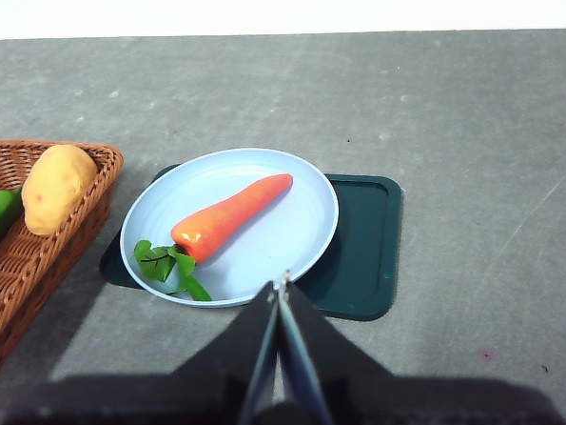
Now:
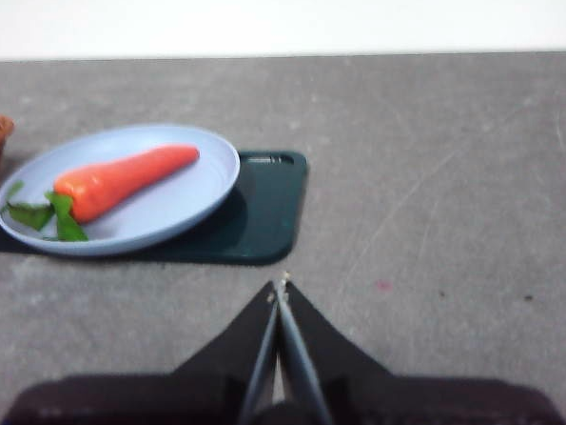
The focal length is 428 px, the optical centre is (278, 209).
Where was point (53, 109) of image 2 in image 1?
[142, 107]
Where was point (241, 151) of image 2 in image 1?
[332, 175]
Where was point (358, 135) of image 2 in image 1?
[453, 153]
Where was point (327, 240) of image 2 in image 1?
[427, 294]
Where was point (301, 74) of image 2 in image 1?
[386, 61]
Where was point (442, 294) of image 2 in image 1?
[546, 370]
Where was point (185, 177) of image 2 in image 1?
[282, 209]
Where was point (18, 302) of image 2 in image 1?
[152, 345]
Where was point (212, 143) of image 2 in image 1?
[305, 171]
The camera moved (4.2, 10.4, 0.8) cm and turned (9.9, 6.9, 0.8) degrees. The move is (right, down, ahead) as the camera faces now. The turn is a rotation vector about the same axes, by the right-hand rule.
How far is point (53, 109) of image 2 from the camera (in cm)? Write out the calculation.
In image 1: (142, 107)
Lens distortion: small
Without the rotation = (142, 107) rotated by (-9.9, -6.9, -0.8) degrees = (86, 182)
Disparity in y = 182 - 109 = 73 px
Pixels from centre = 182 - 209 = -27 px
Depth = (focal length × move down - pixels from centre × move ahead) / disparity = (428 × 10.4 - (-27) × 0.8) / 73 = (4451.2 - (-21.6)) / 73 = 4472.8 / 73 = 61.3 cm
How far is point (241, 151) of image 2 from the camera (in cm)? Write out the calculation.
In image 1: (332, 175)
Lens distortion: small
Without the rotation = (332, 175) rotated by (-9.9, -6.9, -0.8) degrees = (280, 249)
Disparity in y = 249 - 151 = 98 px
Pixels from centre = 249 - 209 = 40 px
Depth = (focal length × move down - pixels from centre × move ahead) / disparity = (428 × 10.4 - 40 × 0.8) / 98 = (4451.2 - 32) / 98 = 4419.2 / 98 = 45.1 cm
